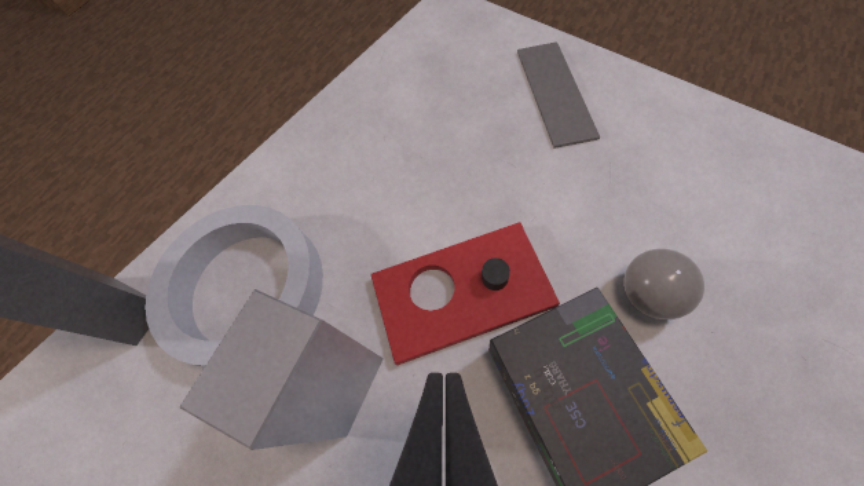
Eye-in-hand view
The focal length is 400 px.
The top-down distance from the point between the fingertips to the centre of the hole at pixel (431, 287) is 6.4 centimeters.
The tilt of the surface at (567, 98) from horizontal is 0 deg.
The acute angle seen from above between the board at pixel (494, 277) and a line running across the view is 18 deg.
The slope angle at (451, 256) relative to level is 0 deg.
